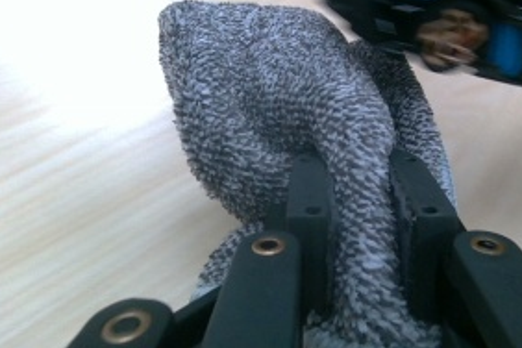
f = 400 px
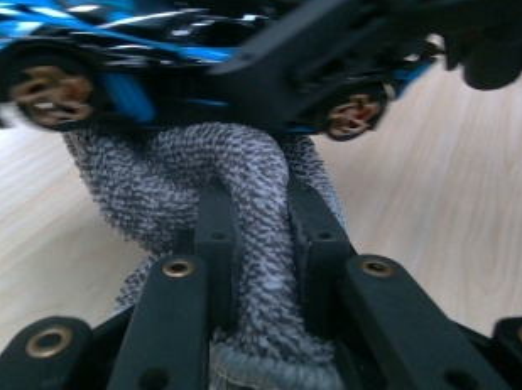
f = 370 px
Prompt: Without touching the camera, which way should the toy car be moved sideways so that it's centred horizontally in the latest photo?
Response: right

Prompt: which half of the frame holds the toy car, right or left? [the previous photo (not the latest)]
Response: right

